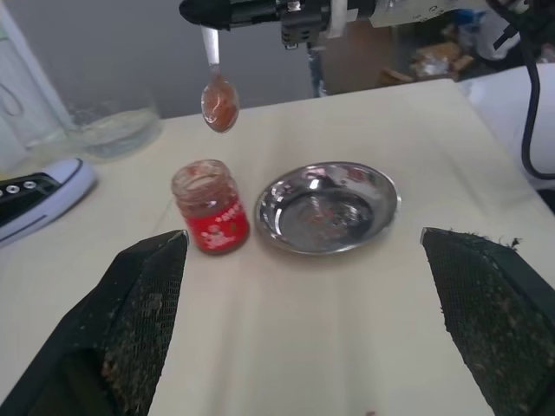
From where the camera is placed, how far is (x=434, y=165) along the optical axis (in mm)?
384

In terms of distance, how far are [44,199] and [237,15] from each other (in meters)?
0.358

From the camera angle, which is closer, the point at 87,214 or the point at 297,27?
the point at 297,27

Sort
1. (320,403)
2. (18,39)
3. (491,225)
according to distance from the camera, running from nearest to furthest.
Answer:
(320,403) → (491,225) → (18,39)

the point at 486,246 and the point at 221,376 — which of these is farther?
the point at 221,376

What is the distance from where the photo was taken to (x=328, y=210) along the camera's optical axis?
0.350m

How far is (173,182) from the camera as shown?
0.308 m

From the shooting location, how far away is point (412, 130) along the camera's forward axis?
453mm

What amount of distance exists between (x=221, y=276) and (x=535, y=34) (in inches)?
12.57

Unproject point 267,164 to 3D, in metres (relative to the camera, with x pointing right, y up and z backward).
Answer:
(-0.013, 0.062, -0.453)

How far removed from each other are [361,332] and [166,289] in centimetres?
20.1

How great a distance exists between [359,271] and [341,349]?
0.072 metres

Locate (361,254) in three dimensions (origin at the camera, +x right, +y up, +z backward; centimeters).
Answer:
(7.4, -3.8, -30.5)

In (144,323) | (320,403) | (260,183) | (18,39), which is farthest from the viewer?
(18,39)

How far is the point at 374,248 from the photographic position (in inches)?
12.08

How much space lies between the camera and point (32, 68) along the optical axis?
593 mm

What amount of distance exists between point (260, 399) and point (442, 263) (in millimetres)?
183

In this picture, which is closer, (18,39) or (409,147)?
(409,147)

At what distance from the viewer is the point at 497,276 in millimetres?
68

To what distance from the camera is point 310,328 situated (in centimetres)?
25.8

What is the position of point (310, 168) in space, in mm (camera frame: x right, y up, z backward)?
(36, 47, -376)

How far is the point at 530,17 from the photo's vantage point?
0.249 metres

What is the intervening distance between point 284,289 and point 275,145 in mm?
259
